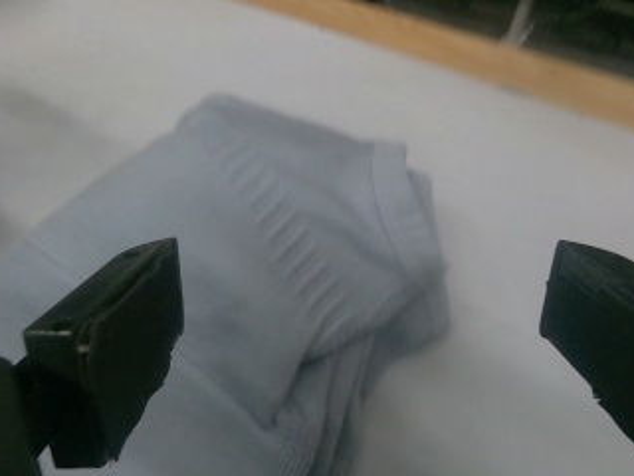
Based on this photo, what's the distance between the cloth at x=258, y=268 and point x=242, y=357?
They're about 2.8 centimeters apart.

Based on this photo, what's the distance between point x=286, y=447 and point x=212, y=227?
They're about 7.2 centimeters apart.

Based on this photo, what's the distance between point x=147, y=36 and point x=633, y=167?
They're about 34.7 centimeters apart.

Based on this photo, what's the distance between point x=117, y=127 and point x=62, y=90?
They're about 6.4 centimeters apart.

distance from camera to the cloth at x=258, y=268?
Depth: 13.9 centimeters.

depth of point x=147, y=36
It's 33.3 centimeters away.

